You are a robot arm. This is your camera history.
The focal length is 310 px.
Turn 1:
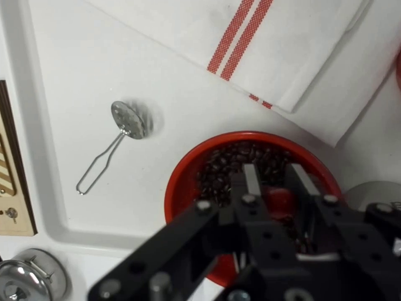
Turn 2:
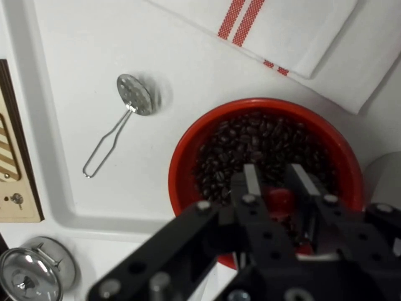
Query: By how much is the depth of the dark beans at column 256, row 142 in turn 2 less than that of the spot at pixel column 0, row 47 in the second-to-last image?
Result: 0.088 m
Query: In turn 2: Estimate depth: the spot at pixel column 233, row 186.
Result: 0.147 m
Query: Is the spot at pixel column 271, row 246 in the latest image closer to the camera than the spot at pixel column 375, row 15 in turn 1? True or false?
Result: True
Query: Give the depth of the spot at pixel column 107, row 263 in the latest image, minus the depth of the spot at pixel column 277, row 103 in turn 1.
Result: 0.130 m
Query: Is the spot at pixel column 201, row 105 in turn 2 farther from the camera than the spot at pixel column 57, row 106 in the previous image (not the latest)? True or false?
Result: False
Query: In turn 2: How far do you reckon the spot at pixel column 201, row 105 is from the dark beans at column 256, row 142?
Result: 0.084 m
